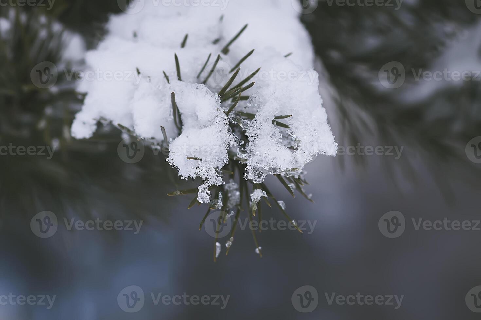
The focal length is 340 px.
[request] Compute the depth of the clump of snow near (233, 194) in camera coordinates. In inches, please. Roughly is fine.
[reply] It's roughly 6 inches from the lens.
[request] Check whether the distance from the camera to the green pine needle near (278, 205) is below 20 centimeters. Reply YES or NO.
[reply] YES.
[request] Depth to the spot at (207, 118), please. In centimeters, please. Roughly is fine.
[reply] Estimated at 12 centimeters.
